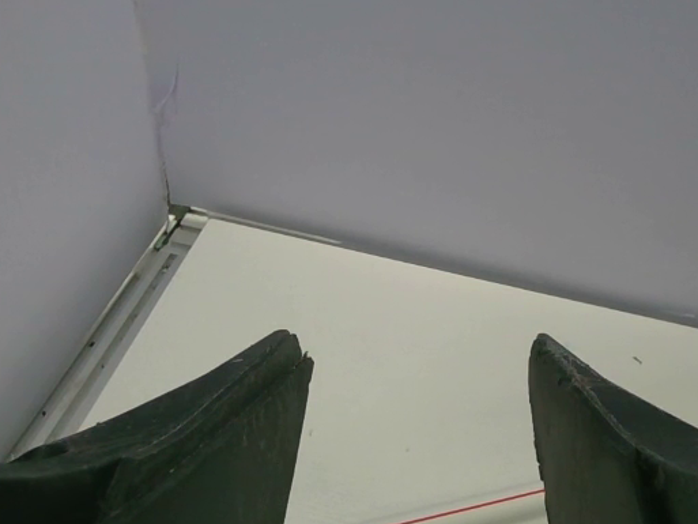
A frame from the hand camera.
**From the camera's point of view, is the white table located at [393, 338] or the spot at pixel [611, 460] farther away?**
The white table located at [393, 338]

**Compare the spot at pixel [622, 365] with the spot at pixel [207, 511]: which one is closer to the camera?**
The spot at pixel [207, 511]

**What is the depth value of the spot at pixel [349, 42]?**
About 22.1 in

**Say which is nearer to the lens: the spot at pixel [671, 440] or the spot at pixel [347, 105].**
The spot at pixel [671, 440]

**Would you say the spot at pixel [574, 283] sits under 40 in away from the camera?**
Yes

**I'm wondering how far the white table located at [393, 338] is from the spot at pixel [207, 511].**
About 21.7 in

**Could you tell me how far apart the spot at pixel [347, 105] and the spot at pixel [574, 283] really are?**
About 13.5 in

